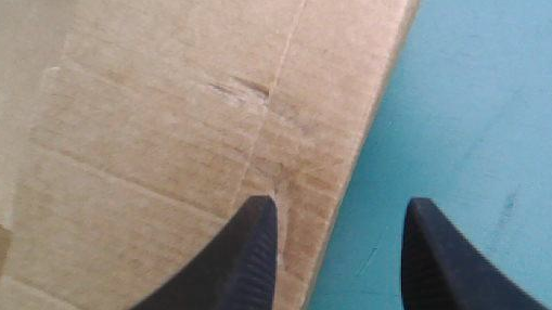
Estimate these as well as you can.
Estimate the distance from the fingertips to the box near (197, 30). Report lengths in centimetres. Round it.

7 cm.

